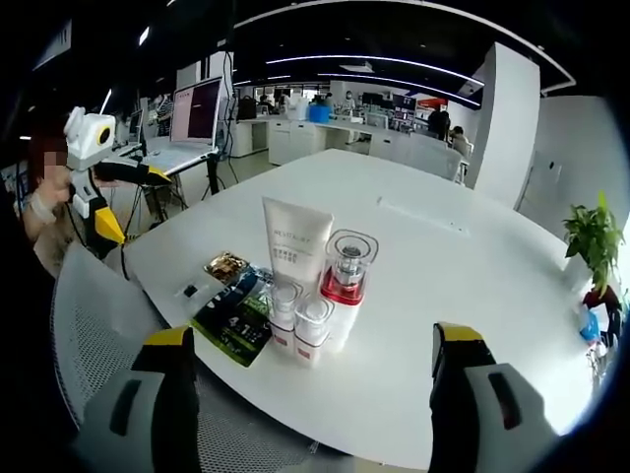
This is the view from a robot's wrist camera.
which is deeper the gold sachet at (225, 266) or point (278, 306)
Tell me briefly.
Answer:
The gold sachet at (225, 266), I'd say.
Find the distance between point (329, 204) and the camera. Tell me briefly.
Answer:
I'd estimate 0.559 m.
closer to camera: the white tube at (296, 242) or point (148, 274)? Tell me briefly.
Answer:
The nearer one is the white tube at (296, 242).
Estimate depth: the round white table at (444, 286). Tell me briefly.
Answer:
Depth: 0.328 m.
